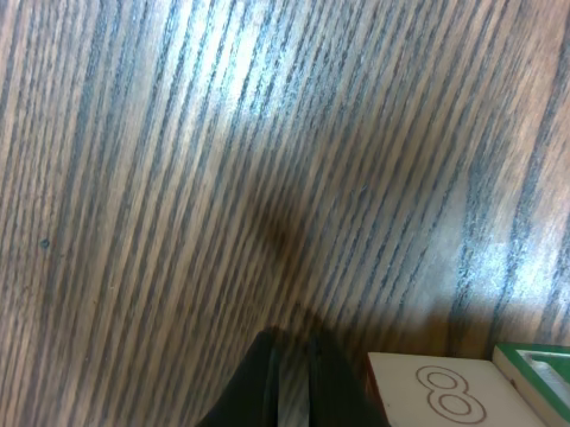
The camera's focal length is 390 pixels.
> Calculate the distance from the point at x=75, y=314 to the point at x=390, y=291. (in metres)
roughly 0.080 metres
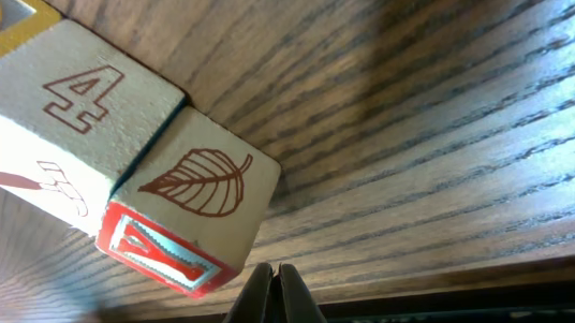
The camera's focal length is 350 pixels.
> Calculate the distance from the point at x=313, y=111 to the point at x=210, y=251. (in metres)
roughly 0.036 metres
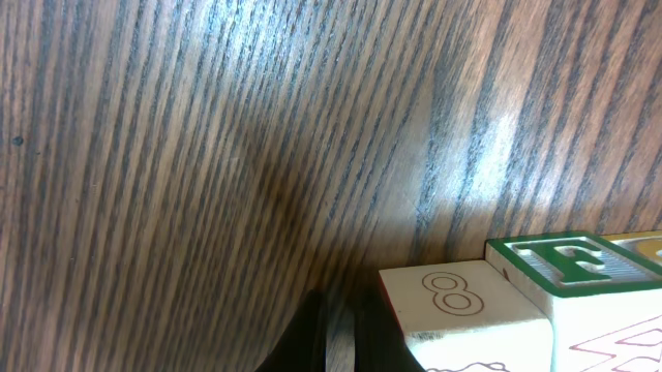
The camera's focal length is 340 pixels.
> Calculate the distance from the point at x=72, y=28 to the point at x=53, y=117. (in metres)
roughly 0.021 metres
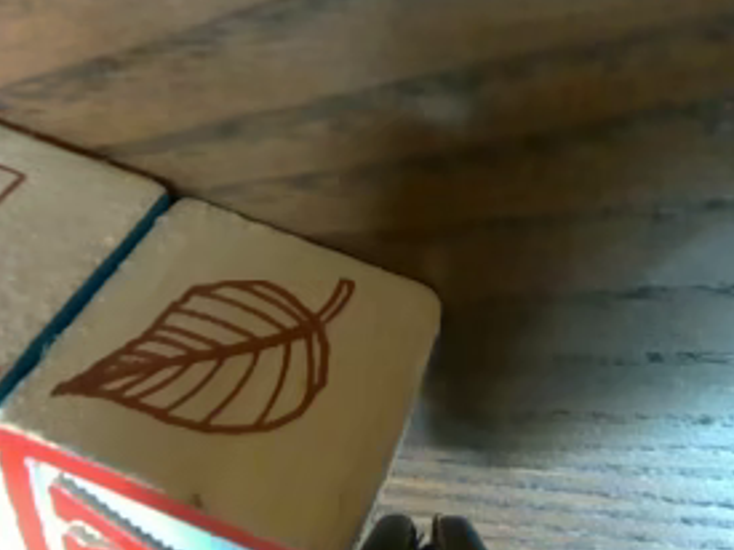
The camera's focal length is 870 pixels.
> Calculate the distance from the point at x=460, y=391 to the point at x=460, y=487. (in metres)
roughly 0.018 metres
